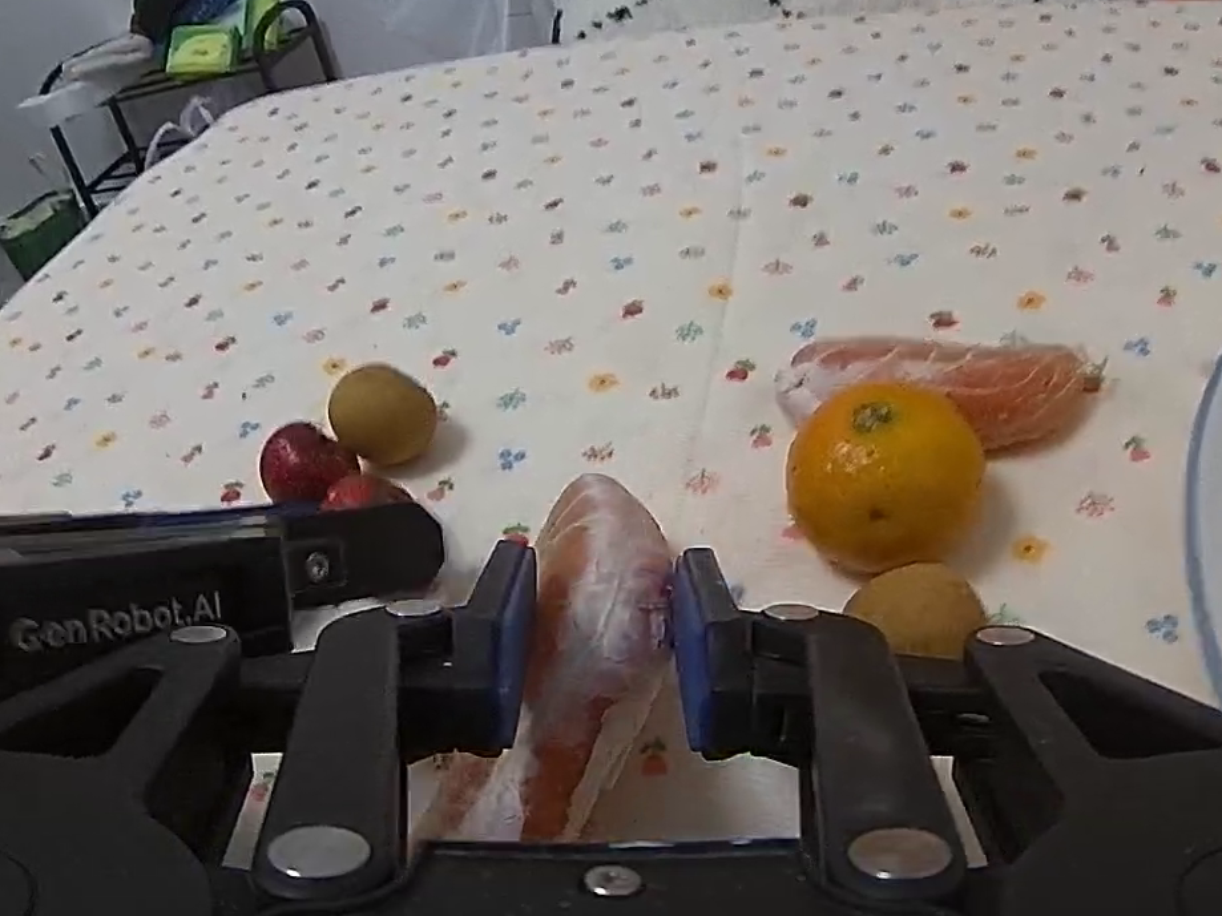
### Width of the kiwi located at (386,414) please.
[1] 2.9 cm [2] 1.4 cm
1

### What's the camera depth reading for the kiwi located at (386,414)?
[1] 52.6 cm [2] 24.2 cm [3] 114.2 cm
2

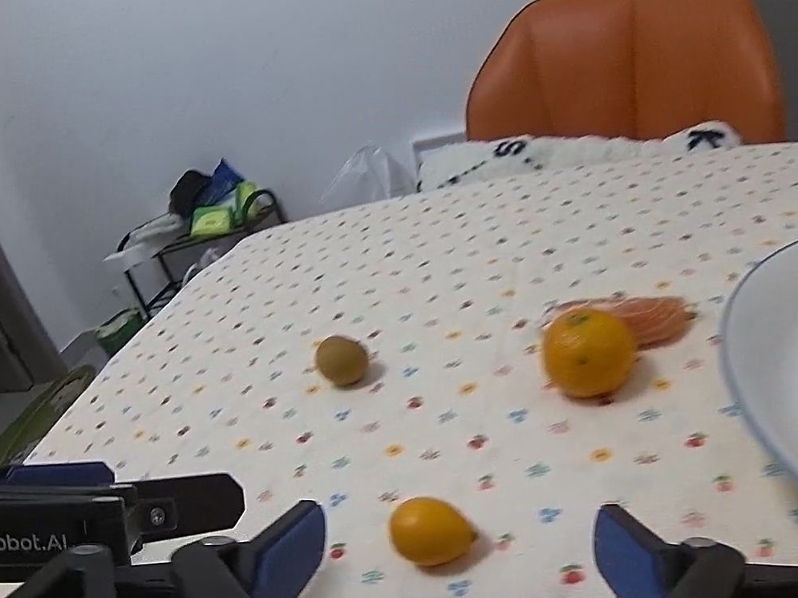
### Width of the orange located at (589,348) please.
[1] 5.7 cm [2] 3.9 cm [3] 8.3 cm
2

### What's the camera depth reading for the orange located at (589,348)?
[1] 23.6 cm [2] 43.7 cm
1

